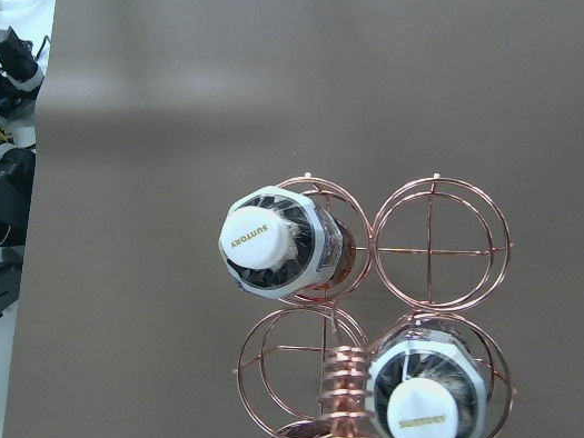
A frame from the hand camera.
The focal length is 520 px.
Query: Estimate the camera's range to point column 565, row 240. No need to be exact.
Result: Roughly 48 cm from the viewpoint.
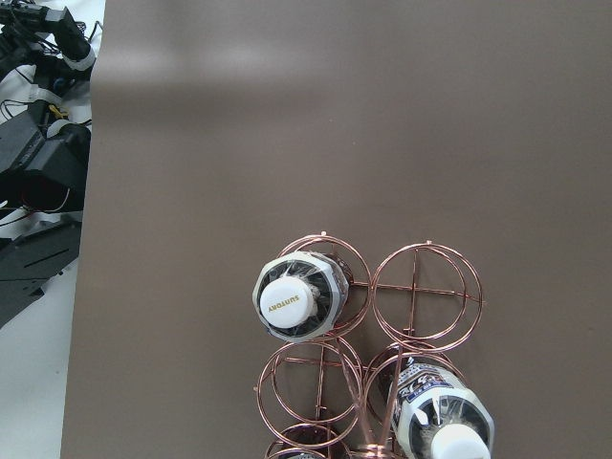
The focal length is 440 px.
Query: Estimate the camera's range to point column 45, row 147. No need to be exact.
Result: Roughly 52 cm from the viewpoint.
